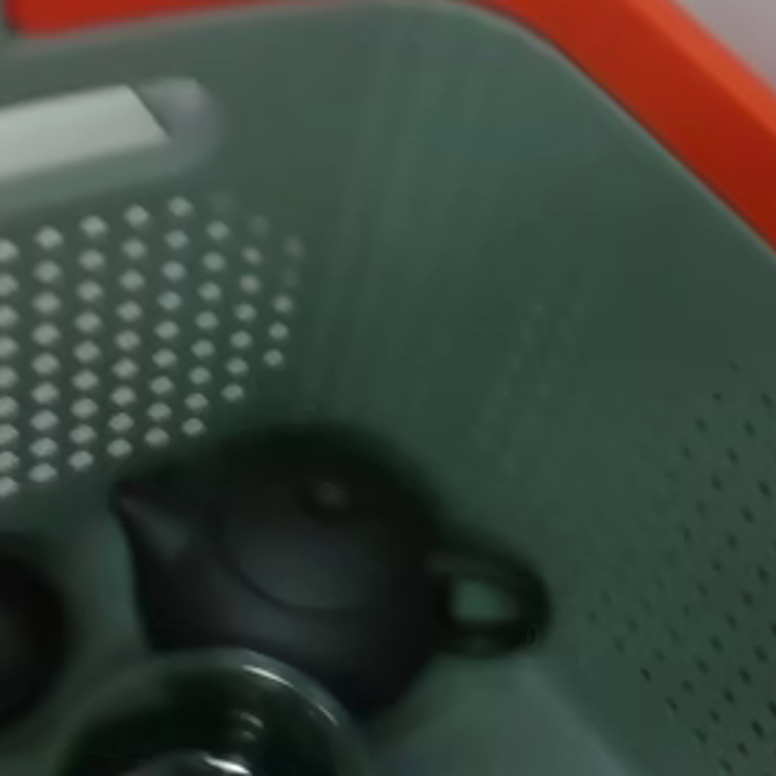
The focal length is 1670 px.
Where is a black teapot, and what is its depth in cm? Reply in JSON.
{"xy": [289, 544], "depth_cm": 40.9}
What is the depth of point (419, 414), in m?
0.457
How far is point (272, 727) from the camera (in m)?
0.395
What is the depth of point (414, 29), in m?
0.365
